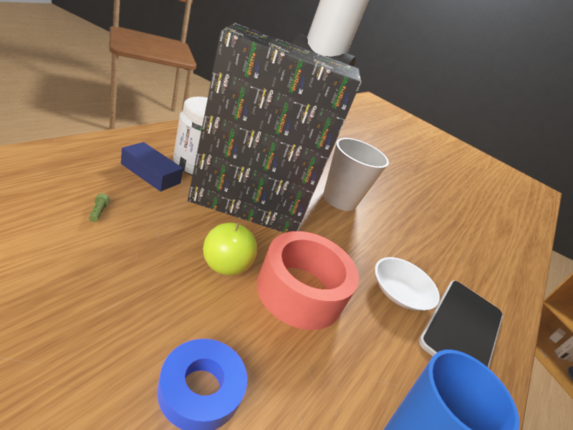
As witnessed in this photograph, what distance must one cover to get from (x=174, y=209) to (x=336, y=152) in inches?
10.16

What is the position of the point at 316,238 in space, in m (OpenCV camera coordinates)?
(0.037, 0.028, 0.452)

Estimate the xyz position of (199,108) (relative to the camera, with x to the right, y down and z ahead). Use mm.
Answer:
(-121, -148, 523)

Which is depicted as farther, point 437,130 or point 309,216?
point 437,130

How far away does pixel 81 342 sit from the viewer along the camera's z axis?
0.32 metres

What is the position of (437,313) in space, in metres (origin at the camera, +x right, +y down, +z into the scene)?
(0.190, 0.124, 0.474)

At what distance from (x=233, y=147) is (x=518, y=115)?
2594 millimetres

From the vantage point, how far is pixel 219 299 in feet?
1.30

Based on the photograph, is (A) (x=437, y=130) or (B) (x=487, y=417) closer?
(B) (x=487, y=417)

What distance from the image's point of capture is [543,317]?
1.85m

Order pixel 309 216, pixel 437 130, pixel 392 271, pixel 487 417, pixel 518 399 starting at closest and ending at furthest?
pixel 487 417, pixel 518 399, pixel 392 271, pixel 309 216, pixel 437 130

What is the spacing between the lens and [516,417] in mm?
266

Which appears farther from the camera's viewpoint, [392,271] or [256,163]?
[392,271]

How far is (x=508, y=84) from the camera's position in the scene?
239.2 centimetres

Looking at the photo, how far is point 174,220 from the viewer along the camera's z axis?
0.47 meters

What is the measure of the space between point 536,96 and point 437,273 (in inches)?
94.36

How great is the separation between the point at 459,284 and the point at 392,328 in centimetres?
16.3

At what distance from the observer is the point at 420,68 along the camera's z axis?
255.7cm

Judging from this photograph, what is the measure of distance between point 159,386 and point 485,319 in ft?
1.36

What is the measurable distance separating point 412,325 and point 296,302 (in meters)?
0.17

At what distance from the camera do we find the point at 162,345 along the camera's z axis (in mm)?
336

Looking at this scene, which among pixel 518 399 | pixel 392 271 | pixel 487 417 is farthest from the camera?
pixel 392 271

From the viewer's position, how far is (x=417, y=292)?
501mm
